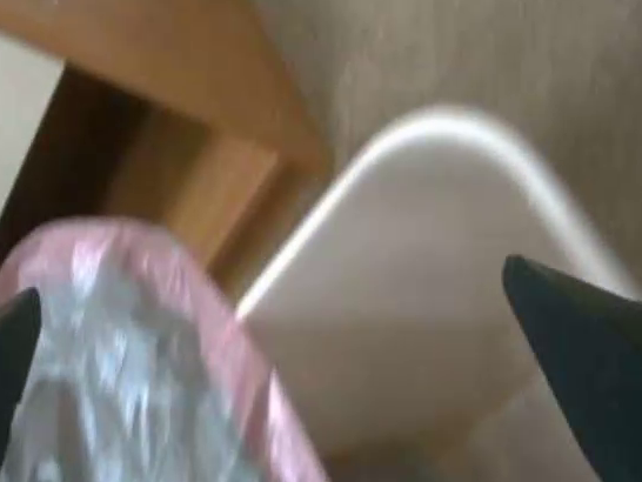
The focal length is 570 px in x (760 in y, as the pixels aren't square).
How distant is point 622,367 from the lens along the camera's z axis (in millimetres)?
98

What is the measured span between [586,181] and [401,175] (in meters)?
0.275

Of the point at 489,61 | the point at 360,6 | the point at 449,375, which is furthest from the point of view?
the point at 360,6

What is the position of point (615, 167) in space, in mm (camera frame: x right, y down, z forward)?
(196, -38, 419)

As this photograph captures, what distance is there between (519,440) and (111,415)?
31.8 cm

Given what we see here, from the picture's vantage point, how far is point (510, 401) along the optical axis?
0.438 meters

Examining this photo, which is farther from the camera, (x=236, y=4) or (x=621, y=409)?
(x=236, y=4)

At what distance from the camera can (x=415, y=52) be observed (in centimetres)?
52.3

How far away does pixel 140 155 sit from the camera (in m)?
0.644

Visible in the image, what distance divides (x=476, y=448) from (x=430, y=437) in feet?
0.158

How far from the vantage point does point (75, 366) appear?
0.243 m

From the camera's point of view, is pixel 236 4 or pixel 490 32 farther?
pixel 236 4

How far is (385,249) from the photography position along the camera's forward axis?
23.4cm

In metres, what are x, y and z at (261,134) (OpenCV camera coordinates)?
(-0.052, -0.068, 0.482)

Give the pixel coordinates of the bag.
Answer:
(135, 467)

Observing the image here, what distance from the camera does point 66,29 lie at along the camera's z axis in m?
0.345

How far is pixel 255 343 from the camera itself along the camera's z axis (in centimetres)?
23.9

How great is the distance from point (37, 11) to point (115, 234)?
157 mm
